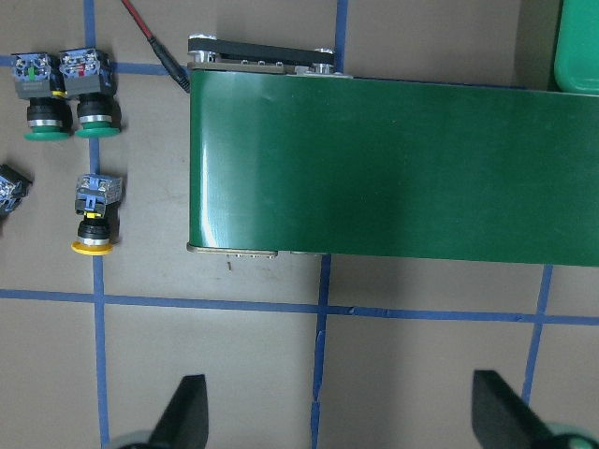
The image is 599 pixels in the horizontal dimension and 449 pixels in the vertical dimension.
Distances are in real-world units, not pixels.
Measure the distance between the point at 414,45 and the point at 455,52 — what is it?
4.1cm

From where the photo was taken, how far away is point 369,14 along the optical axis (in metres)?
0.415

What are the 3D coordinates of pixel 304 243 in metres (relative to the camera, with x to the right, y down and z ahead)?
(0.002, 0.015, 0.383)

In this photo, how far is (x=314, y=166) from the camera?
1.215ft

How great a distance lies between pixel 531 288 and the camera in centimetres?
47.0

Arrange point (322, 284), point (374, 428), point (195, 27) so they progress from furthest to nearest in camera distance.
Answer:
point (374, 428) → point (322, 284) → point (195, 27)

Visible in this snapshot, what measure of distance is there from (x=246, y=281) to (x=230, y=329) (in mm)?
59

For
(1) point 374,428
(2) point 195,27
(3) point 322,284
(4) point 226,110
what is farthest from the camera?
(1) point 374,428

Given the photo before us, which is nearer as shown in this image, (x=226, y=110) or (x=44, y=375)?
(x=226, y=110)

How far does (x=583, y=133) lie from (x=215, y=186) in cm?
31.7

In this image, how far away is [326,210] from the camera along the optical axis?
0.377 m

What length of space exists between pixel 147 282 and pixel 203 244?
124mm

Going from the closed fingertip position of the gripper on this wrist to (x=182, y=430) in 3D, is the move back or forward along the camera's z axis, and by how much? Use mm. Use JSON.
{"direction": "back", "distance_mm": 43}

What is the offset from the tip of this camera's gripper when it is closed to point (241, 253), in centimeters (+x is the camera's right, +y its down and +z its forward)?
(-6.7, -3.3, 22.5)

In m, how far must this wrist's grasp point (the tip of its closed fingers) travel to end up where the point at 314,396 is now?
0.361

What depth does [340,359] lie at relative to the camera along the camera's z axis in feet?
1.592

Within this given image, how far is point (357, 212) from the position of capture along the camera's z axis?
1.242 feet

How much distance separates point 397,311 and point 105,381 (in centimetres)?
33.5

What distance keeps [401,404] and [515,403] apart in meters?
0.412

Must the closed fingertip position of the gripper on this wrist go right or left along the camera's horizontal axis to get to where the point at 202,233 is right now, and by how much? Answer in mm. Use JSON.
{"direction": "left", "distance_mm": 99}

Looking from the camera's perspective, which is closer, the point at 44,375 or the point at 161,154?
the point at 161,154

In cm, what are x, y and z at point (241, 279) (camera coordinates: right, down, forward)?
(-6.5, 5.7, 46.5)

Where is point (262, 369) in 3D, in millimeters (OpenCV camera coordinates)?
(-44, 160, 487)

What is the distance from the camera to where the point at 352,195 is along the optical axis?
37.6 centimetres

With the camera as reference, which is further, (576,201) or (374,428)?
(374,428)

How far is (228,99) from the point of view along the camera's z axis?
35.9cm

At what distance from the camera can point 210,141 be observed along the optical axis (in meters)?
0.365
